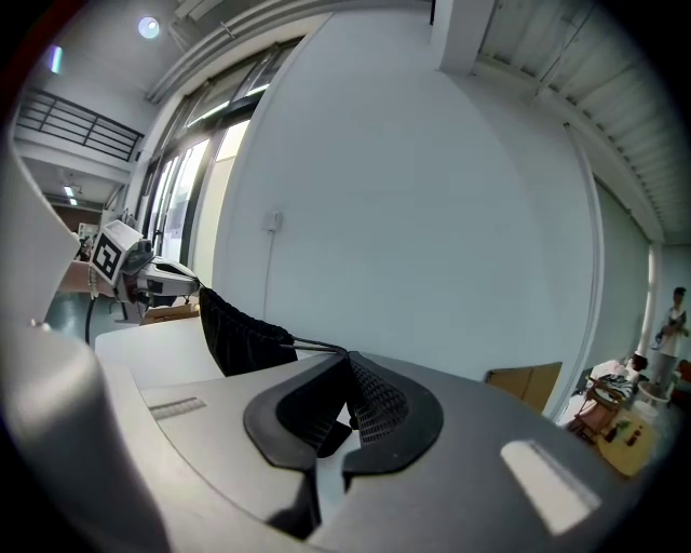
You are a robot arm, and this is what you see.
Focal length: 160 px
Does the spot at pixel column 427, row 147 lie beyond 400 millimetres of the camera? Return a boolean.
true

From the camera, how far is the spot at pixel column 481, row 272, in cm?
~54.9 centimetres

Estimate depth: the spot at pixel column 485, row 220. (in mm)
~540 millimetres

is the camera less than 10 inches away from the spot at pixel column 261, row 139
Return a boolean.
false

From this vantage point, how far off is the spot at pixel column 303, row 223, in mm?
~680 millimetres

